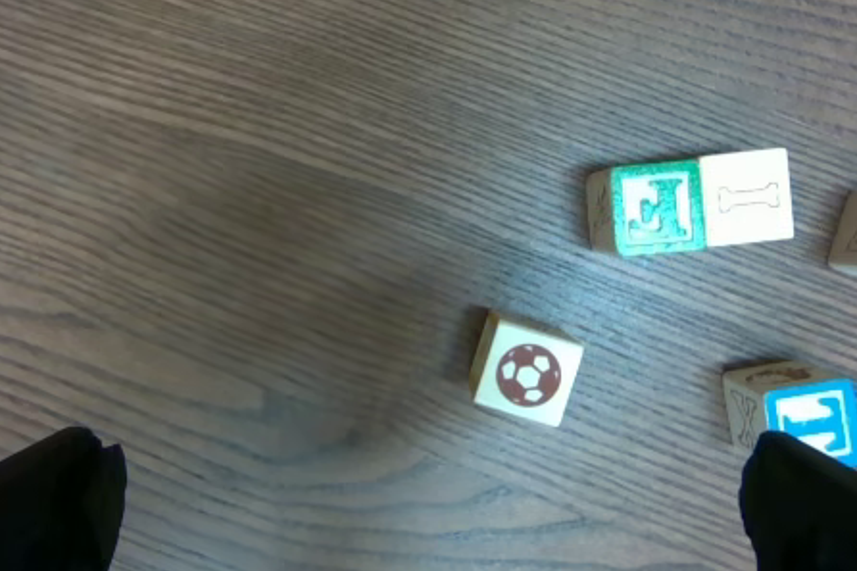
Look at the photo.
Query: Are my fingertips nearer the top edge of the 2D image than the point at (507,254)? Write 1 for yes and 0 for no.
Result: 0
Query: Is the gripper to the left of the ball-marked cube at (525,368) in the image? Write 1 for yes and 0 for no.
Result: 1
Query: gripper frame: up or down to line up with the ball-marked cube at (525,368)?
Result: down
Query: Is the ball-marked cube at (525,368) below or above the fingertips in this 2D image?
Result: above
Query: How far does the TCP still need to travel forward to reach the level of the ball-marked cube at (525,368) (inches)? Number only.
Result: 4.0
